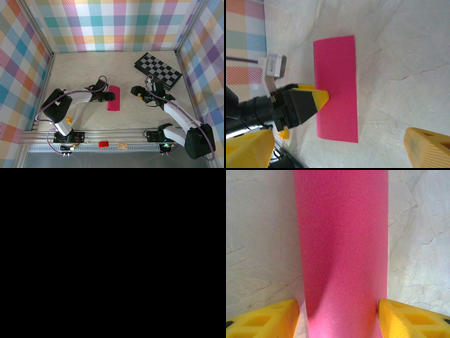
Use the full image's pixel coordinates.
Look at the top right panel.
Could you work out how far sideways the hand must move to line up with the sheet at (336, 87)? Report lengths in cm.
Looks like 0.2 cm to the left.
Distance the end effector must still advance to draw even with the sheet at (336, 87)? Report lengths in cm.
Around 16.3 cm forward.
